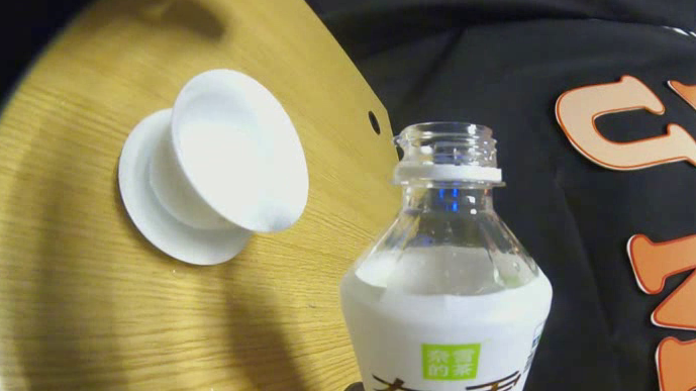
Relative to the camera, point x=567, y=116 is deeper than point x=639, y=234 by 16.9 cm.
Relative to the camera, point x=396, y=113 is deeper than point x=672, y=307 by 38.9 cm.
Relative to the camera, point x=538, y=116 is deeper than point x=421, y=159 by 49.7 cm.
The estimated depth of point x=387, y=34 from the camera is 75.6 cm.
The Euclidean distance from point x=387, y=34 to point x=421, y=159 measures 82.7 cm.
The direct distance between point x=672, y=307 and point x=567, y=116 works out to 48.3 cm.
